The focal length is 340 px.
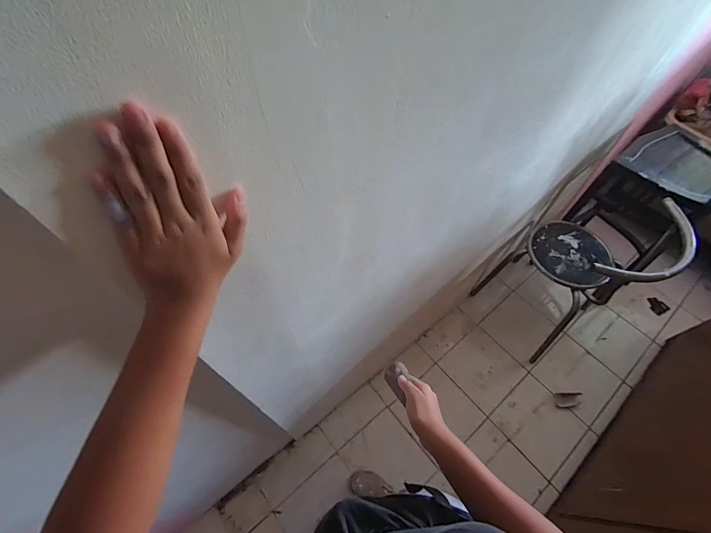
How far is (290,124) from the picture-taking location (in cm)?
30.1

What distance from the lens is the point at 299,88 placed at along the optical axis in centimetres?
28.2

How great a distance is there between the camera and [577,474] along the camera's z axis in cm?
143.1

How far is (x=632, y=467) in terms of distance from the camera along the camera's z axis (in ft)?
3.70

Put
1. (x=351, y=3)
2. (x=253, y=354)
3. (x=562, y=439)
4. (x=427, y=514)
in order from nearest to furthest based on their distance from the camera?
(x=351, y=3) → (x=427, y=514) → (x=253, y=354) → (x=562, y=439)

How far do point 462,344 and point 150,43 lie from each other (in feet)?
5.61

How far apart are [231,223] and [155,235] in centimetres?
6.5

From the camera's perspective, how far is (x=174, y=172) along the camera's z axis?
0.806ft

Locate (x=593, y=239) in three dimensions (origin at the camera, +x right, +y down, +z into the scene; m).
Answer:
(1.032, -0.115, 1.458)

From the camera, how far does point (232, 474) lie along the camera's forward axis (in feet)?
4.36

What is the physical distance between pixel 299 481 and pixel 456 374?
0.84m

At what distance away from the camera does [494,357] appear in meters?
1.68

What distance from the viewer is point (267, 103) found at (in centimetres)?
27.3

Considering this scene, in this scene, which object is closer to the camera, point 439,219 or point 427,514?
point 427,514

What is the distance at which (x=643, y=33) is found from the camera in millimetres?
810

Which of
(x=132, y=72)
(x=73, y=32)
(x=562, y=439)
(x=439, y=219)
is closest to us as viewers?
(x=73, y=32)

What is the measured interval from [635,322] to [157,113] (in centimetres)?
247.9

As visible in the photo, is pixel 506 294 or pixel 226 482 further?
pixel 506 294

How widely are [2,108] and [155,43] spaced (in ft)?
0.28

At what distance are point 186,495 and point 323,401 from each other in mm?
593

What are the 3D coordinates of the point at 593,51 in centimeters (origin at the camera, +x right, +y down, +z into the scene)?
(47.3, -42.8, 66.8)

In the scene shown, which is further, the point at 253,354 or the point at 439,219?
the point at 439,219

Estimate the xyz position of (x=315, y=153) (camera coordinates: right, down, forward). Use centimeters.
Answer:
(-4.2, -11.7, 34.9)
